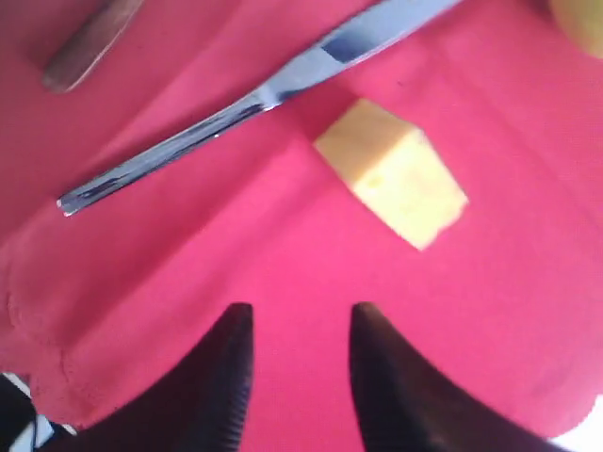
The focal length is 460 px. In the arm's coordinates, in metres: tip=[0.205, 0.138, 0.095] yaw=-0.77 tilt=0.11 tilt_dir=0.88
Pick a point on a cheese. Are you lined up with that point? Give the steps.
Cheese: pixel (395, 173)
Spot straight below the gripper: (301, 223)
Error right in the image ~ 0.035 m
Error up in the image ~ 0.031 m
Image right, in the arm's axes = (cos(yaw), sin(yaw)) = (cos(-0.77), sin(-0.77)) = (0.718, -0.696)
Image up, in the arm's axes = (-sin(yaw), cos(yaw)) = (0.696, 0.718)
Move = error right * image right + error up * image up = 0.035 * (0.718, -0.696) + 0.031 * (0.696, 0.718) = (0.047, -0.002) m
Target = tip + move = (0.205, 0.138) + (0.047, -0.002) = (0.252, 0.136) m
Length of the move = sqrt(0.047**2 + (-0.002)**2) = 0.047 m
Lined up (within 0.02 m)? 0.047 >= 0.02, so no
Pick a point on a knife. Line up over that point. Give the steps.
Knife: pixel (255, 99)
Spot straight below the gripper: (301, 223)
Error right in the image ~ -0.022 m
Error up in the image ~ 0.058 m
Image right, in the arm's axes = (cos(yaw), sin(yaw)) = (cos(-0.77), sin(-0.77)) = (0.718, -0.696)
Image up, in the arm's axes = (-sin(yaw), cos(yaw)) = (0.696, 0.718)
Move = error right * image right + error up * image up = -0.022 * (0.718, -0.696) + 0.058 * (0.696, 0.718) = (0.025, 0.057) m
Target = tip + move = (0.205, 0.138) + (0.025, 0.057) = (0.230, 0.195) m
Length of the move = sqrt(0.025**2 + 0.057**2) = 0.062 m
Lined up already (within 0.02 m)? 0.062 >= 0.02, so no
